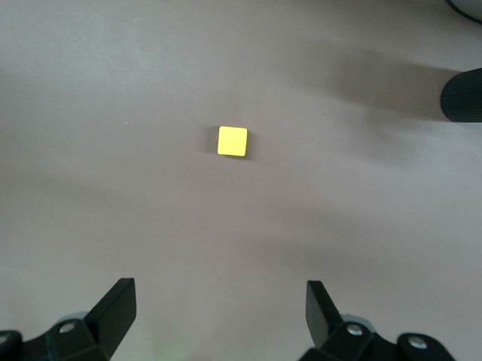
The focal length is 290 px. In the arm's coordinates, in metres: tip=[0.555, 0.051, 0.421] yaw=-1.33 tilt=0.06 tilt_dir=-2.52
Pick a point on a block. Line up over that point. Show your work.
Block: at (233, 140)
Where the gripper would land: (230, 175)
Error right in the picture ≈ 0.006 m
Error up in the picture ≈ 0.070 m
Picture right, in the arm's axes = (cos(yaw), sin(yaw)) = (cos(-1.33), sin(-1.33)) = (0.238, -0.971)
Picture up, in the arm's axes = (-sin(yaw), cos(yaw)) = (0.971, 0.238)
Move = error right × picture right + error up × picture up = 0.006 × (0.238, -0.971) + 0.070 × (0.971, 0.238) = (0.069, 0.011) m
New position = tip + move = (0.555, 0.051) + (0.069, 0.011) = (0.624, 0.062) m
Length of the move = √(0.069² + 0.011²) = 0.070 m
Lined up already (within 0.02 m)? 0.070 ≥ 0.02, so no
